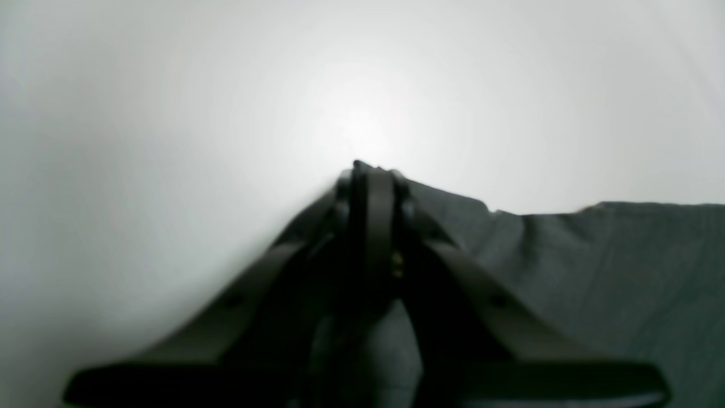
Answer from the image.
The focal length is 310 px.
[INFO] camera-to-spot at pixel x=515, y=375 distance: 40 mm
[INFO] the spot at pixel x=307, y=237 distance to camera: 88 mm
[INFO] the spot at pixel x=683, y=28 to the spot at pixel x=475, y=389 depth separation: 139 mm
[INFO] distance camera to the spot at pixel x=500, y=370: 41 mm
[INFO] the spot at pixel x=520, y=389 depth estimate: 39 mm
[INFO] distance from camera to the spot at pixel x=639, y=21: 172 mm
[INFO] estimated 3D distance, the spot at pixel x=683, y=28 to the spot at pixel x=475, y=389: 257 mm
